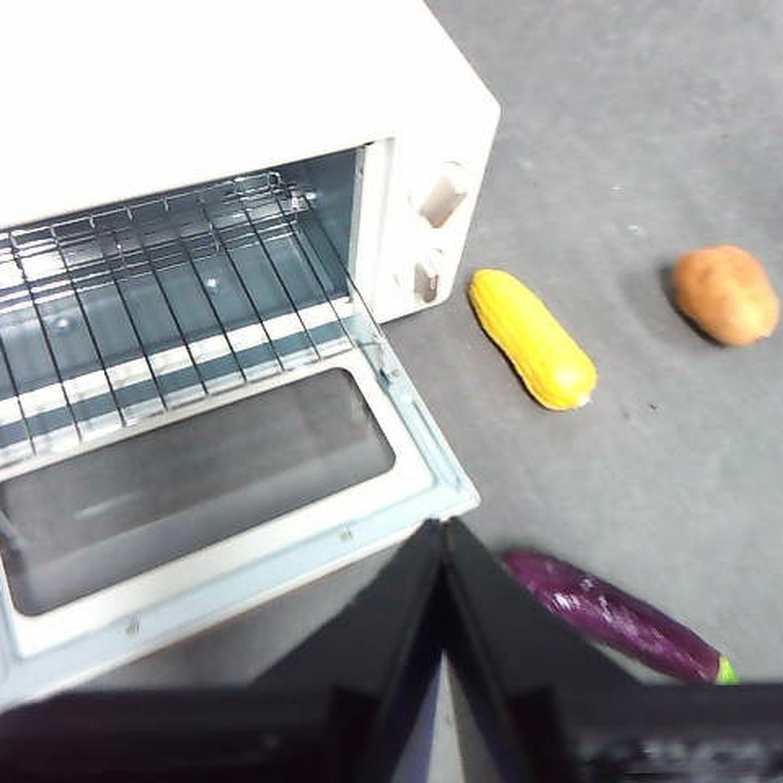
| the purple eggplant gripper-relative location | right: 98 mm; down: 206 mm; forward: 263 mm |
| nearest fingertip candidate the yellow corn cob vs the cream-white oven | the cream-white oven |
